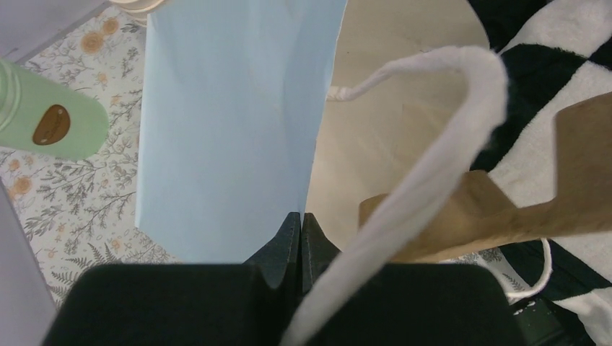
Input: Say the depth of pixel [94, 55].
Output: About 506 millimetres
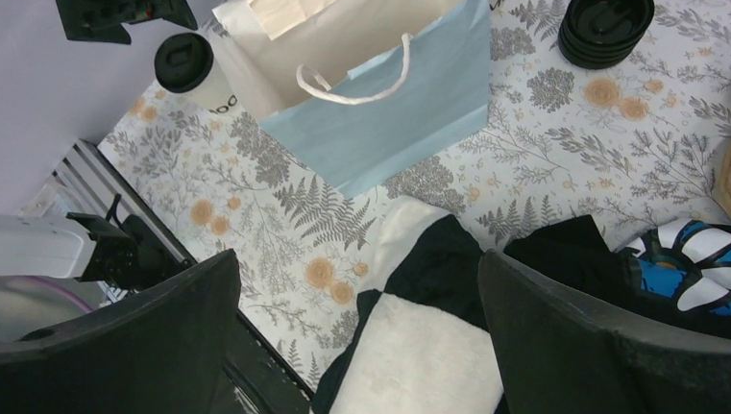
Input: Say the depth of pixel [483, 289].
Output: About 142 millimetres
